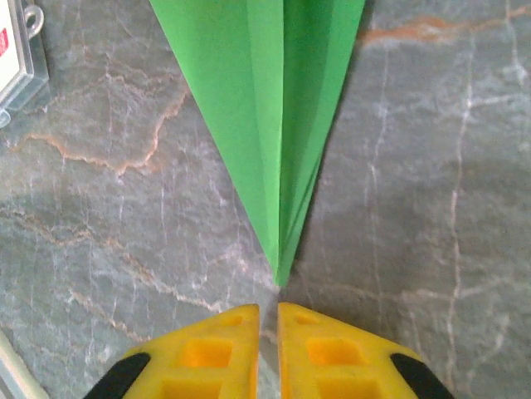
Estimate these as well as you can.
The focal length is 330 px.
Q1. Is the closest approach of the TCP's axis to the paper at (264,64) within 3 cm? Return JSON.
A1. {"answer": false}

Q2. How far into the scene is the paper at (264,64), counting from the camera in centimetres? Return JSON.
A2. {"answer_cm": 10.0}

